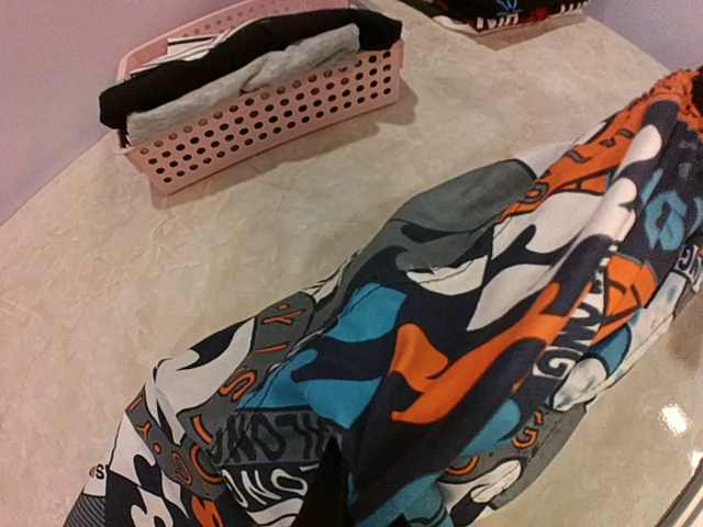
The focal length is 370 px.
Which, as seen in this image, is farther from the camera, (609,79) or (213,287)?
(609,79)

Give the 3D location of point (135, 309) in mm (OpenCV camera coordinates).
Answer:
(-195, 47, 302)

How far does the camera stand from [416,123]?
1.190 ft

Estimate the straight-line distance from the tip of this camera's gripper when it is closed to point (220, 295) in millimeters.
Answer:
235

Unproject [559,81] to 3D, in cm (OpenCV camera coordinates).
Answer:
(26.3, -21.9, 38.0)

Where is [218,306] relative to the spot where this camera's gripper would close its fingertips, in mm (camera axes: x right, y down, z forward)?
(-109, -12, 203)

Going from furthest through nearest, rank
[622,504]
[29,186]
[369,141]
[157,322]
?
[29,186] > [369,141] > [157,322] > [622,504]

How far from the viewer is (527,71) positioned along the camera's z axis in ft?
1.283

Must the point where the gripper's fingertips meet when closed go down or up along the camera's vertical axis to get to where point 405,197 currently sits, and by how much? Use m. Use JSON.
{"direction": "up", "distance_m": 0.106}

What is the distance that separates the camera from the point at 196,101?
10.38 inches

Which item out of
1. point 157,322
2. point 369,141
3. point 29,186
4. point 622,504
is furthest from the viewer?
point 29,186

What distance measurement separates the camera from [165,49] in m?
0.385

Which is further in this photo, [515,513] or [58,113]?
[58,113]

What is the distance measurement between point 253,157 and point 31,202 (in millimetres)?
352

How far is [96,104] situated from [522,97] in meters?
0.545

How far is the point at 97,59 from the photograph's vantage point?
0.358 meters

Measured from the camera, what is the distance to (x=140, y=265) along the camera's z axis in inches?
12.69

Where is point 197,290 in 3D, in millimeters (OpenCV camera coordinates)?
(-131, 28, 304)

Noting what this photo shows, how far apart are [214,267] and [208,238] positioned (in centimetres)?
3.2

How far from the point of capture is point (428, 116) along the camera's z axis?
366 millimetres

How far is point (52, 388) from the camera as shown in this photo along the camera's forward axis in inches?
10.76

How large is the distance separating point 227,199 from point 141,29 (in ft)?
0.924

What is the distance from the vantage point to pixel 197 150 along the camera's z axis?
32.0 cm

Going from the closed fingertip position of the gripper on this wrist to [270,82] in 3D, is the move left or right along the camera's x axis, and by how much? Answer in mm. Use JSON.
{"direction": "left", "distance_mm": 63}

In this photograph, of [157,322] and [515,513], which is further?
[157,322]

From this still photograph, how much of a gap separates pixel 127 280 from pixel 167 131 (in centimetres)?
14.6

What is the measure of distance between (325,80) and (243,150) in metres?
0.106
